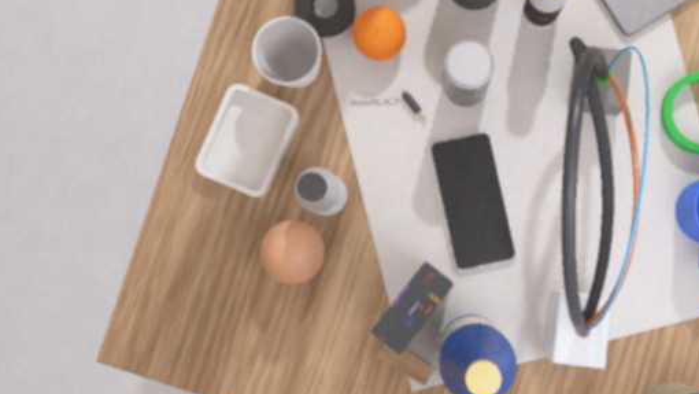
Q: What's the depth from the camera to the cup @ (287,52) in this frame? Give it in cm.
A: about 118.0 centimetres
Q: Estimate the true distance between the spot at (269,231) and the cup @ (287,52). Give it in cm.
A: about 21.7 centimetres
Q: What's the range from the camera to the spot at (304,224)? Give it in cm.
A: about 112.4 centimetres
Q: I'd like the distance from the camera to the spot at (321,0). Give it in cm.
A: about 118.3 centimetres
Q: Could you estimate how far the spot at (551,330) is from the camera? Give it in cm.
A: about 108.6 centimetres
